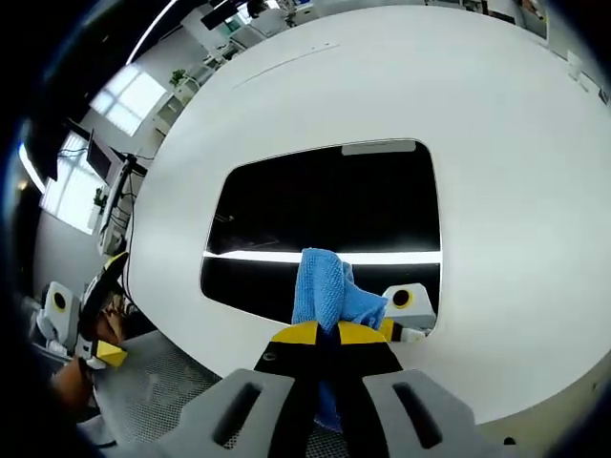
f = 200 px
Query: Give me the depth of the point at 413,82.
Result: 18.0 centimeters
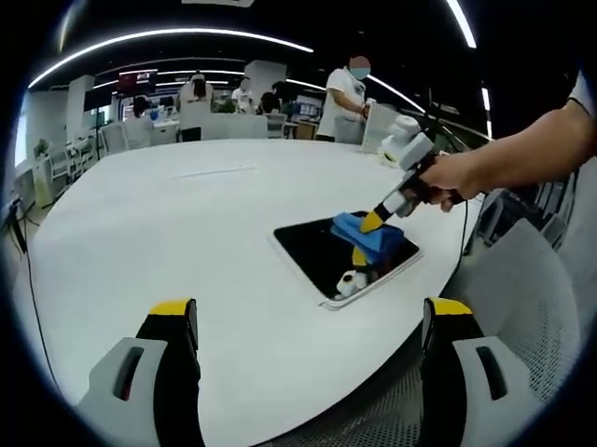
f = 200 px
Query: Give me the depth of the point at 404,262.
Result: 30.3 centimeters
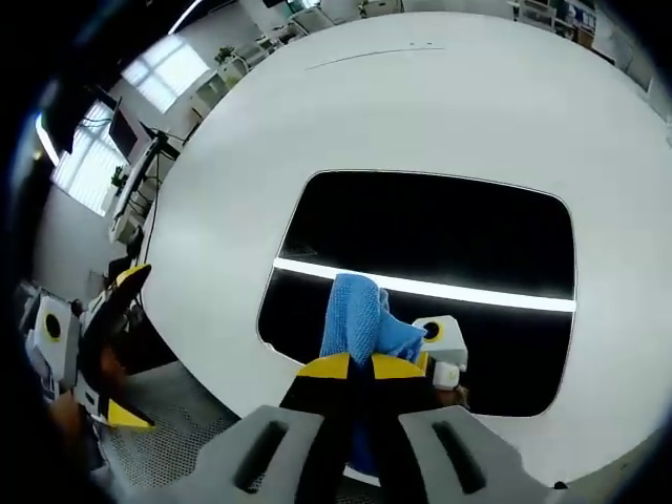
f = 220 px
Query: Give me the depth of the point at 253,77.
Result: 54.6 centimeters
